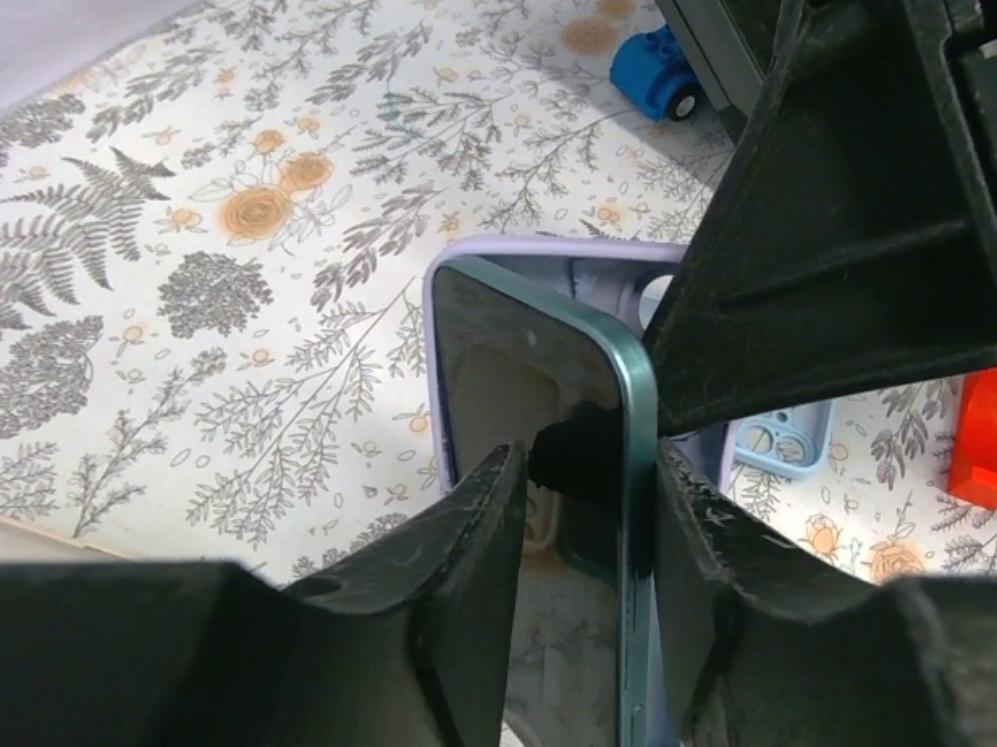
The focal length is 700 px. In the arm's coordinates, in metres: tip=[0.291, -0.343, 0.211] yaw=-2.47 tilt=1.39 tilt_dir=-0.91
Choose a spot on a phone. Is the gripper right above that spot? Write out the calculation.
Phone: pixel (543, 358)
Where the gripper would land: (586, 453)
Error right in the picture ≈ -0.010 m
Error up in the picture ≈ 0.012 m
Picture right, in the arm's axes = (cos(yaw), sin(yaw)) = (cos(-2.47), sin(-2.47)) = (-0.783, -0.622)
Picture up, in the arm's axes = (-sin(yaw), cos(yaw)) = (0.622, -0.783)
Move = error right × picture right + error up × picture up = -0.010 × (-0.783, -0.622) + 0.012 × (0.622, -0.783) = (0.015, -0.003) m
Goal = tip + move = (0.291, -0.343) + (0.015, -0.003) = (0.306, -0.346) m
Distance to move = √(0.015² + (-0.003)²) = 0.015 m
Lined up (within 0.02 m)? 0.015 < 0.02, so yes
